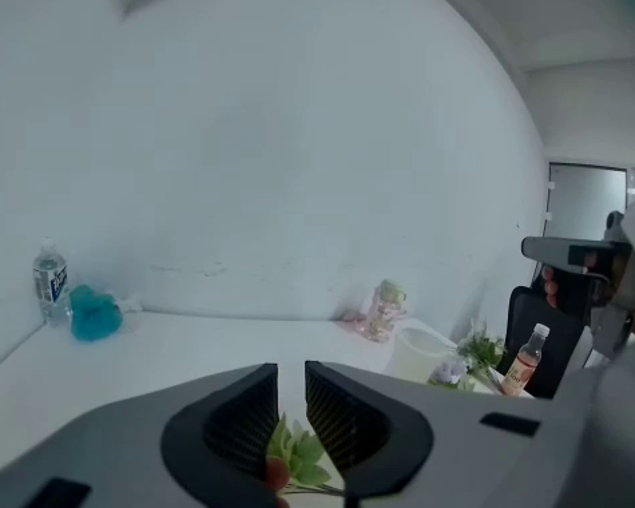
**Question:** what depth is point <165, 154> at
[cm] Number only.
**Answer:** 36.4

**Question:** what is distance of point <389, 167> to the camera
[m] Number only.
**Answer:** 0.620

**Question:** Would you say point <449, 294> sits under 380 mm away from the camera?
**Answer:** nope

